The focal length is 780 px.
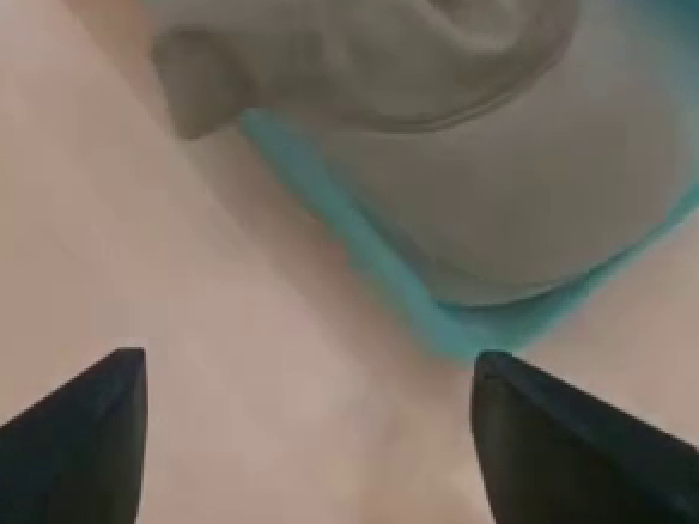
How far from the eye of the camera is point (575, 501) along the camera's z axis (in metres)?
0.084

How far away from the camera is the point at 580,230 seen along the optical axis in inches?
11.95

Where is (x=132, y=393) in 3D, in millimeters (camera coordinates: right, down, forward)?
(-26, 15, 89)

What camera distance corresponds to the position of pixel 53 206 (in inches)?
14.14

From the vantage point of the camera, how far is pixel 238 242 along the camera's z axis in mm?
360

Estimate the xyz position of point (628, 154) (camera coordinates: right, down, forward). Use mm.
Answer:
(100, -39, 300)

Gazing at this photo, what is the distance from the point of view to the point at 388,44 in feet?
0.872

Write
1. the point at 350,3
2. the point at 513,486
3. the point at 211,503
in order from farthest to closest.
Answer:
1. the point at 211,503
2. the point at 350,3
3. the point at 513,486

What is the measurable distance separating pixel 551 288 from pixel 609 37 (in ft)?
0.315

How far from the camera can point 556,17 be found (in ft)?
0.932

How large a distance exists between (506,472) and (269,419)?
9.64 inches

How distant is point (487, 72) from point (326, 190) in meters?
0.082

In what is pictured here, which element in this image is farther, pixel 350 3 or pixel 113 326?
pixel 113 326

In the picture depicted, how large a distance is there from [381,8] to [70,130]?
185 millimetres

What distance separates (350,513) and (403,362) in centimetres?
6.8

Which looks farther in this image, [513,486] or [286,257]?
[286,257]

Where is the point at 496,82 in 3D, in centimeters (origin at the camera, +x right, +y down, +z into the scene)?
(5.0, -6.2, 28.0)

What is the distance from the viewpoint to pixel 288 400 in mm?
338

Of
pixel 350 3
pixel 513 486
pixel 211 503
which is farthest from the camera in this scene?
pixel 211 503

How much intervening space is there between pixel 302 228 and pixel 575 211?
123 millimetres

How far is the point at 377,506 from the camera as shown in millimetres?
327

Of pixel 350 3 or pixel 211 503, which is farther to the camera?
pixel 211 503

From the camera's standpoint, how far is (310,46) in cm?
26.3
